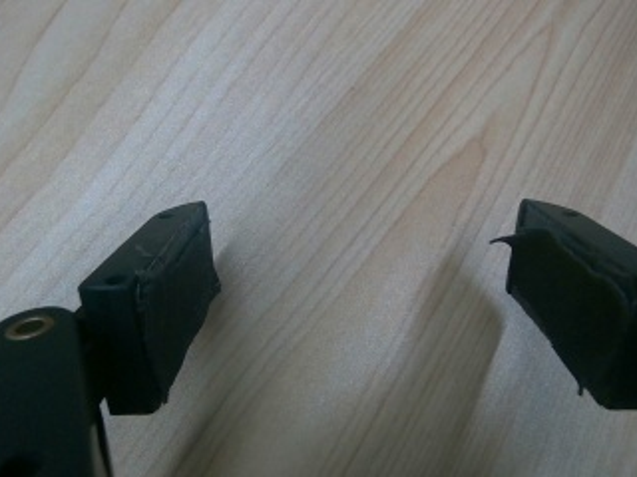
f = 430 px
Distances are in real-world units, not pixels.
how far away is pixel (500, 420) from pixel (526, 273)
35 mm
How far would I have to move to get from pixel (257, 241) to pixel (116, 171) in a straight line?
40 mm
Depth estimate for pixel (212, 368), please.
95 mm
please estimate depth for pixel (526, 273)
91 mm
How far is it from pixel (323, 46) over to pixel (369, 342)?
87 mm
